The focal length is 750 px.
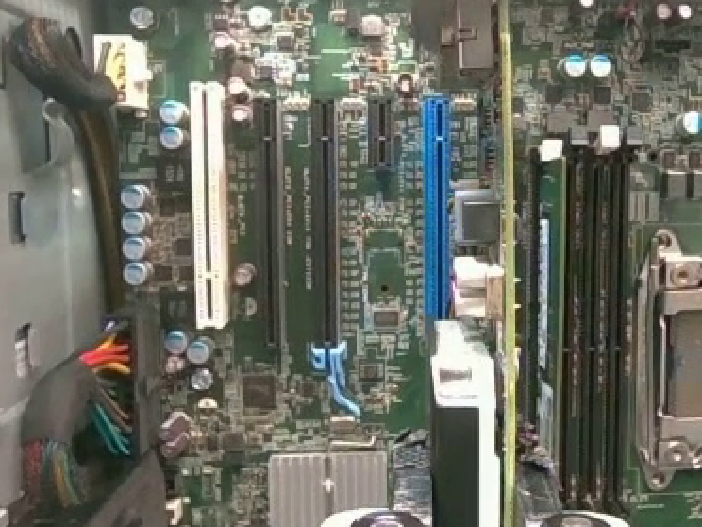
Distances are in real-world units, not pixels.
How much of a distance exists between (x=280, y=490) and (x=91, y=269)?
0.349ft

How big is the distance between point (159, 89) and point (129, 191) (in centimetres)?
3.8

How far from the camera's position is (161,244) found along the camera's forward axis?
279 millimetres

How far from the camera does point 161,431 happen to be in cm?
27.9

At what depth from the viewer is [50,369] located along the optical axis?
0.241 meters

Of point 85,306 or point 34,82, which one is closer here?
point 34,82

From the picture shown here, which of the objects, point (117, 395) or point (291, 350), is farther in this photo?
point (291, 350)

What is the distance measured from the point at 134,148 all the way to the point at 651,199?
7.58 inches

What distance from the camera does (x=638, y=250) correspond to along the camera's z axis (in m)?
0.274

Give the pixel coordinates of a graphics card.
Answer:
(463, 390)

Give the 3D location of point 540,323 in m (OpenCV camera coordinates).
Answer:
(0.069, 0.022, 0.266)

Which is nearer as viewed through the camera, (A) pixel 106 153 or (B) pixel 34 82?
(B) pixel 34 82

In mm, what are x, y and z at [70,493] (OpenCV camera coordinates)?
(-78, 64, 218)

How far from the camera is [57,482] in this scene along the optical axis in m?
0.217

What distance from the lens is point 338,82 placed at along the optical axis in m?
0.272

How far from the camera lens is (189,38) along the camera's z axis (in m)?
0.272

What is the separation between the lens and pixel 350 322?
28.2 centimetres

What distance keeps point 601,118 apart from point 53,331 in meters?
0.202
